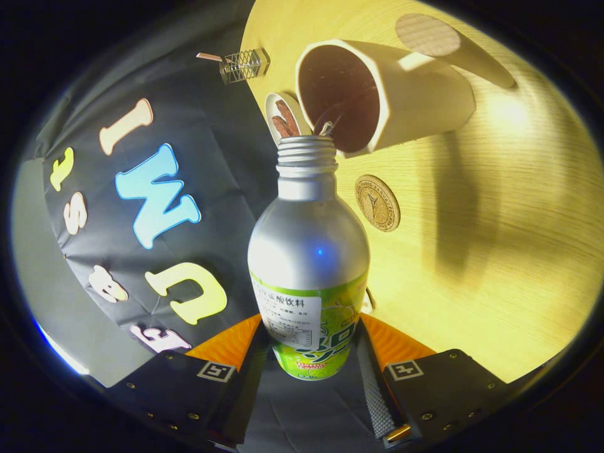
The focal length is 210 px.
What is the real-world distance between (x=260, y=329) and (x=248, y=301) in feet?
2.386

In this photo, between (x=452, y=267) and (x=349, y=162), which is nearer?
(x=452, y=267)

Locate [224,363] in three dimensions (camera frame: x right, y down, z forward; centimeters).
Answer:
(-4.0, 7.7, 7.5)

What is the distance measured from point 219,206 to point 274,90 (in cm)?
46.5

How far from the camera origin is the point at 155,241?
2.099 ft

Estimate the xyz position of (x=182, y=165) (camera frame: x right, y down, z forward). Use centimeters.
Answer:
(-42.8, -25.0, 61.6)

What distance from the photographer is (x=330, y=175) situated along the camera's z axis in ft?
0.291

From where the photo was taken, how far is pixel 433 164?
17.1 centimetres

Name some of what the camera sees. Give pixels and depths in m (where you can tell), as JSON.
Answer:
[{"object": "small round coaster", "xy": [376, 202], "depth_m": 0.297}, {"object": "little wire cage", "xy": [243, 65]}, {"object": "bottle", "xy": [309, 265], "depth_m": 0.082}, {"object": "small dish", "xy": [284, 116], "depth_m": 0.379}, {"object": "pale wood table", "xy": [501, 251]}, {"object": "cup", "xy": [382, 94]}]

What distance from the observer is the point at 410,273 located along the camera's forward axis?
0.978ft

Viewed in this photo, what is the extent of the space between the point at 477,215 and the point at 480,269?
75 millimetres

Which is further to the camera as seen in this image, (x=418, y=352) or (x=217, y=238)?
(x=217, y=238)

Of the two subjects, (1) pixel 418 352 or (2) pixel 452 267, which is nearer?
(1) pixel 418 352

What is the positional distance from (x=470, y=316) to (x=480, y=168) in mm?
231

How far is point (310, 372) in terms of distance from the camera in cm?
11.6

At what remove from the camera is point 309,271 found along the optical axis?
82 millimetres

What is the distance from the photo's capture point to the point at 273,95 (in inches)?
13.87

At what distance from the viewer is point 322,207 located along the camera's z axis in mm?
89
